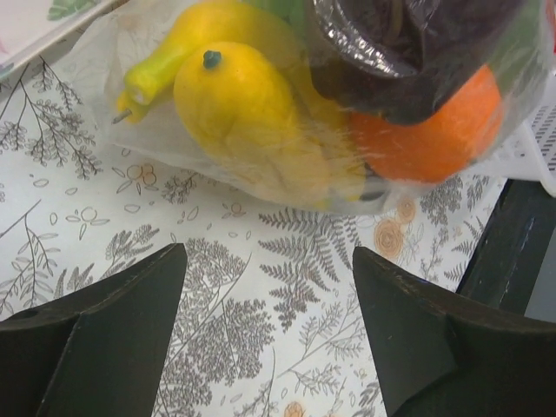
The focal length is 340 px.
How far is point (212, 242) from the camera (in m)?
0.235
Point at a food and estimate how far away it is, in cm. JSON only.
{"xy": [429, 151], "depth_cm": 16.2}
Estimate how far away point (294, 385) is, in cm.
25.6
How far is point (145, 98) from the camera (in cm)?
13.8
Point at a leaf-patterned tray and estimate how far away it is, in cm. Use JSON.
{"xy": [33, 25], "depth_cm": 18.9}
